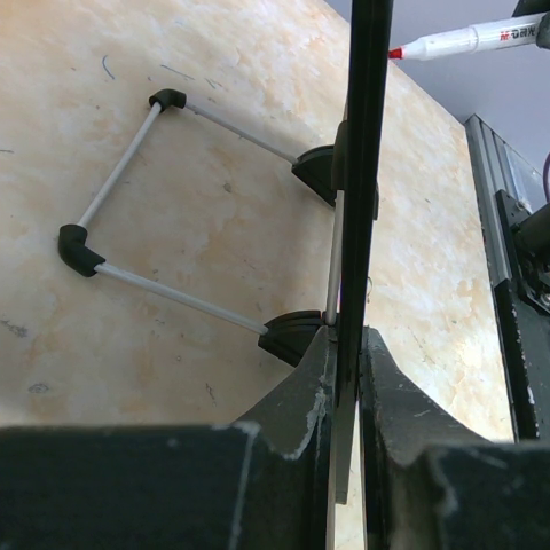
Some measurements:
1. In the direction the gripper is pointing, how far off is the marker at x=462, y=39 (millimetres)? Reply in plain English.
The remaining forward travel before the fingers are even with the marker at x=462, y=39 is 104 mm.
2. How far must the arm move sideways so the gripper is aligned with the marker at x=462, y=39 (millimetres)? Reply in plain English.
Compared with the fingertips, the marker at x=462, y=39 sits off to the side by 42 mm right.
3. How far should the hand move laterally to line up with the board at x=367, y=139 (millimetres)? Reply in plain English.
Taken left-right from the claw, the board at x=367, y=139 is located 3 mm right.
